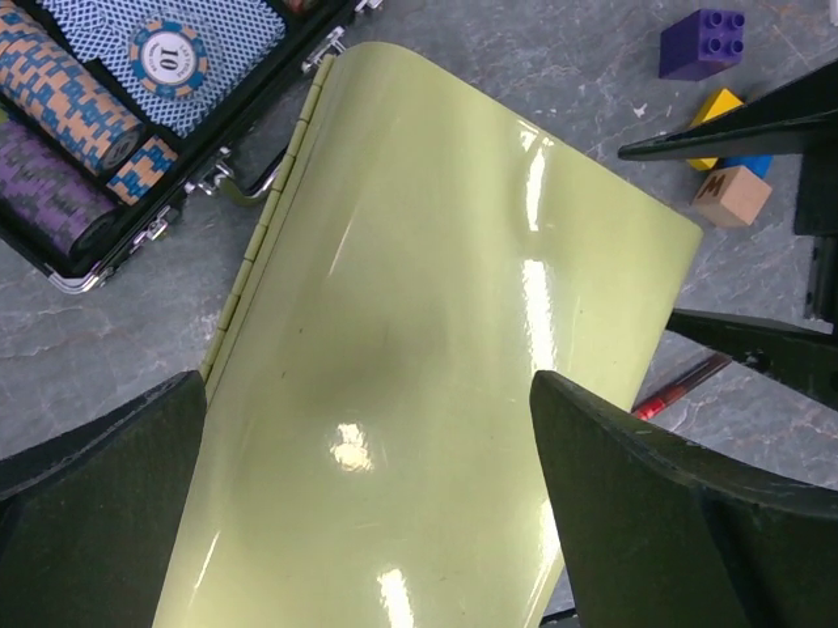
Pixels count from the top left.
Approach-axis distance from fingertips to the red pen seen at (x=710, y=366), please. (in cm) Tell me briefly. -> Something like 15.2 cm.
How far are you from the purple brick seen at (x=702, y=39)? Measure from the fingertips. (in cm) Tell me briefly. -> 35.1 cm from the fingertips.
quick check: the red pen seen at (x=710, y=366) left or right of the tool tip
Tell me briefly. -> Easy: right.
